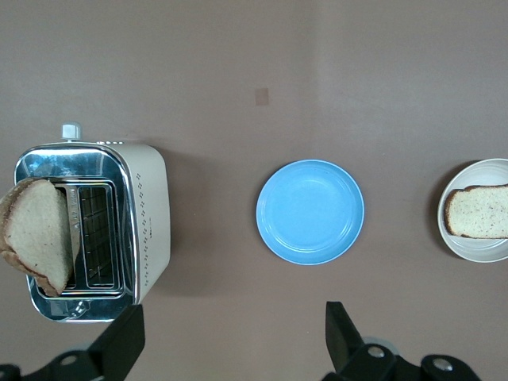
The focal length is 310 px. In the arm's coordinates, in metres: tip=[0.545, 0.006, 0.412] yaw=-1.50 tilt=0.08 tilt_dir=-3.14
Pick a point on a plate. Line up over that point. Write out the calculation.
Plate: at (309, 209)
Where the gripper would land: (252, 188)
Error right in the picture ≈ 0.107 m
Error up in the picture ≈ -0.042 m
Picture right, in the arm's axes = (cos(yaw), sin(yaw)) = (cos(-1.50), sin(-1.50)) = (0.071, -0.997)
Picture up, in the arm's axes = (-sin(yaw), cos(yaw)) = (0.997, 0.071)
Move = error right × picture right + error up × picture up = 0.107 × (0.071, -0.997) + (-0.042) × (0.997, 0.071) = (-0.034, -0.110) m
New position = tip + move = (0.545, 0.006) + (-0.034, -0.110) = (0.511, -0.104) m
Length of the move = √((-0.034)² + (-0.110)²) = 0.115 m
Lined up already (within 0.02 m)? 0.115 ≥ 0.02, so no
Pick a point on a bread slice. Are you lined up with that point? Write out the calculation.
Bread slice: at (34, 218)
Where the gripper would land: (252, 188)
Error right in the picture ≈ -0.254 m
Error up in the picture ≈ 0.003 m
Picture right, in the arm's axes = (cos(yaw), sin(yaw)) = (cos(-1.50), sin(-1.50)) = (0.071, -0.997)
Picture up, in the arm's axes = (-sin(yaw), cos(yaw)) = (0.997, 0.071)
Move = error right × picture right + error up × picture up = -0.254 × (0.071, -0.997) + 0.003 × (0.997, 0.071) = (-0.015, 0.253) m
New position = tip + move = (0.545, 0.006) + (-0.015, 0.253) = (0.530, 0.259) m
Length of the move = √((-0.015)² + 0.253²) = 0.253 m
Lined up (within 0.02 m)? 0.253 ≥ 0.02, so no
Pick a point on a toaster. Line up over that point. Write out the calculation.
Toaster: at (112, 182)
Where the gripper would land: (252, 188)
Error right in the picture ≈ -0.176 m
Error up in the picture ≈ 0.040 m
Picture right, in the arm's axes = (cos(yaw), sin(yaw)) = (cos(-1.50), sin(-1.50)) = (0.071, -0.997)
Picture up, in the arm's axes = (-sin(yaw), cos(yaw)) = (0.997, 0.071)
Move = error right × picture right + error up × picture up = -0.176 × (0.071, -0.997) + 0.040 × (0.997, 0.071) = (0.027, 0.178) m
New position = tip + move = (0.545, 0.006) + (0.027, 0.178) = (0.572, 0.184) m
Length of the move = √(0.027² + 0.178²) = 0.180 m
Lined up already (within 0.02 m)? 0.180 ≥ 0.02, so no
